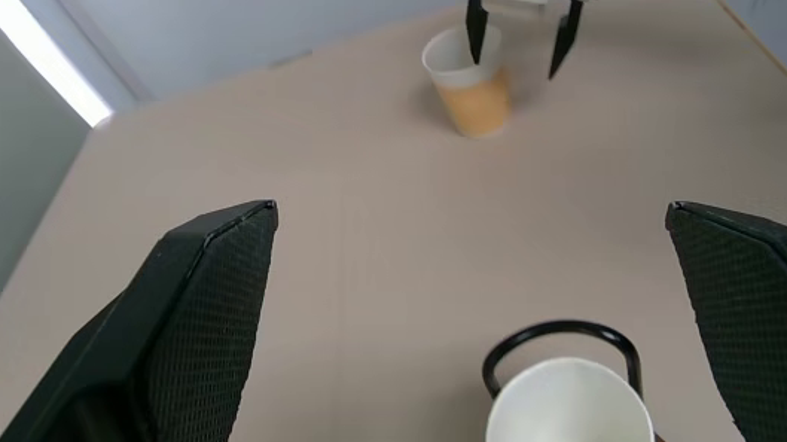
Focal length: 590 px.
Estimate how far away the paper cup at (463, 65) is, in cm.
51.6
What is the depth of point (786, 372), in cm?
7.1
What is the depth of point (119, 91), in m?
1.002
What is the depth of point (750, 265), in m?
0.078
